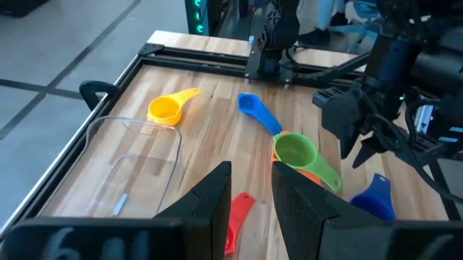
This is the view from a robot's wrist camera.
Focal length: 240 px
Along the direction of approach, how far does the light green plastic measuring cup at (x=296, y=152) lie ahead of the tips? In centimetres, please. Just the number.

32.9

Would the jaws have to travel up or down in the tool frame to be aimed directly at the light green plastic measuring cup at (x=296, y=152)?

down

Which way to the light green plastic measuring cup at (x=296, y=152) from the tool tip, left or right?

right

